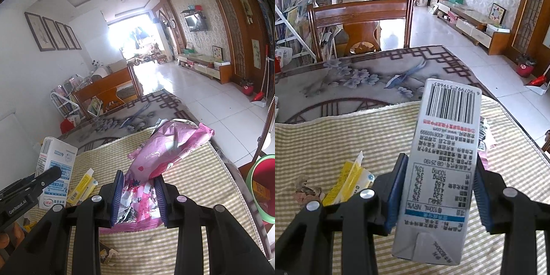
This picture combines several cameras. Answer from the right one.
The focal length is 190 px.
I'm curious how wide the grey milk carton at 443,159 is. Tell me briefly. Something like 0.035 meters.
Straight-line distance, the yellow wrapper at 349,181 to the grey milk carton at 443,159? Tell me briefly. Somewhere around 0.232 meters.
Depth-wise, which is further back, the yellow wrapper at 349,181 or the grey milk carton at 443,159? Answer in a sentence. It's the yellow wrapper.
